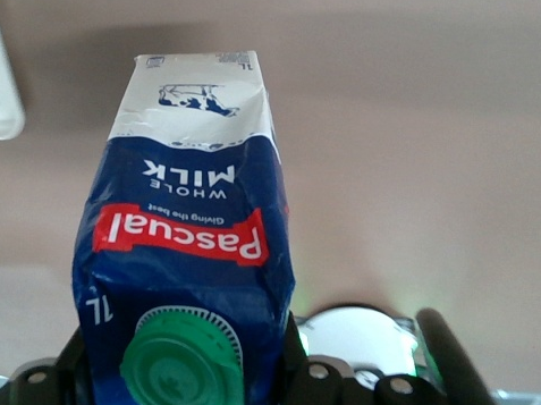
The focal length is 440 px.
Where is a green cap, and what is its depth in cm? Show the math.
Pixel: (182, 371)
Edges: (123, 376), (238, 363)
Size in the image = √((238 − 123)² + (376 − 363)²) = 116 px
Physical size ≈ 3.3 cm
Depth = focal length × physical size / size in the image = 440 × 3.3 / 116 = 12.5 cm
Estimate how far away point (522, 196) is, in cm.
49.4
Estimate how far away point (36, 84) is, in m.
0.459
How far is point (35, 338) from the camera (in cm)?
76.2
